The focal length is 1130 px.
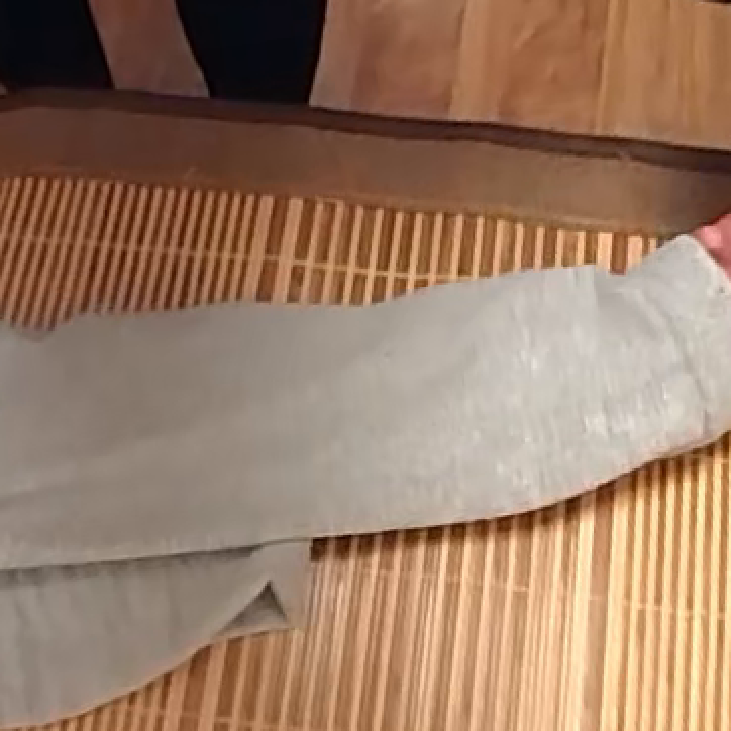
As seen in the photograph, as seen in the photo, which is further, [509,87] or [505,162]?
[509,87]

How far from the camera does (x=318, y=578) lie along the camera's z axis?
48.2cm

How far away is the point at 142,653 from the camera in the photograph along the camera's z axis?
1.489ft

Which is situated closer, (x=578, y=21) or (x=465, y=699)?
(x=465, y=699)

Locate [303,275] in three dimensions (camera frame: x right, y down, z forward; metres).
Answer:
(-0.029, -0.042, 0.535)

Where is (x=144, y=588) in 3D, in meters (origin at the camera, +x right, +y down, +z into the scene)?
(-0.093, 0.093, 0.465)

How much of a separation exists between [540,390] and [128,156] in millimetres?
236

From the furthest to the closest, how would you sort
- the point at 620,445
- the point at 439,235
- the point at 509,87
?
the point at 509,87 → the point at 439,235 → the point at 620,445

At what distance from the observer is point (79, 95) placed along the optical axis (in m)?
0.57

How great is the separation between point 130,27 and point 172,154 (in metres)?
0.74

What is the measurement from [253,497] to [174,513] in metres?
0.03

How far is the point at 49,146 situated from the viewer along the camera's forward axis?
1.848 feet

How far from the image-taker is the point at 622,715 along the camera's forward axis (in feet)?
1.51

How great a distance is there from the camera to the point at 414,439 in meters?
0.48

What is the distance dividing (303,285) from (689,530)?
20.6 cm

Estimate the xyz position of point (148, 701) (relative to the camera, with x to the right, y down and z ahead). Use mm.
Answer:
(-90, 140, 460)

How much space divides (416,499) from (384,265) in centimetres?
12.8

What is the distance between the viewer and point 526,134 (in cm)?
57.1

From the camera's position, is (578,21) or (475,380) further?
(578,21)

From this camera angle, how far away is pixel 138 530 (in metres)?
0.45

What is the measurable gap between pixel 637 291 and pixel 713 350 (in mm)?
40

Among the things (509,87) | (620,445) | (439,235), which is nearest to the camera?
(620,445)

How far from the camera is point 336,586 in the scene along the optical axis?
0.48 m
